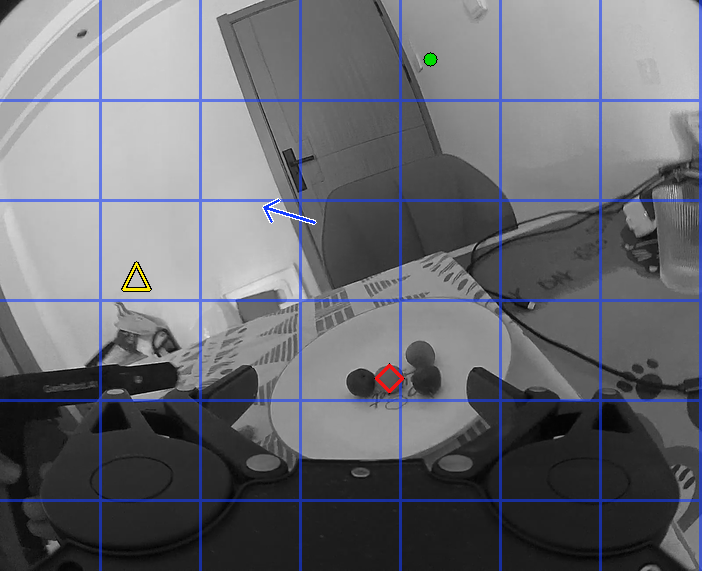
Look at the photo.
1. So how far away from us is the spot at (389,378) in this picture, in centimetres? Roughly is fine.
27
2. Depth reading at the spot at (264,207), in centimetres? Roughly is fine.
167
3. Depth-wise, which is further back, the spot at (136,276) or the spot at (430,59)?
spot at (136,276)
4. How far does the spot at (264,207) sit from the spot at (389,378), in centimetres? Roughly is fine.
159
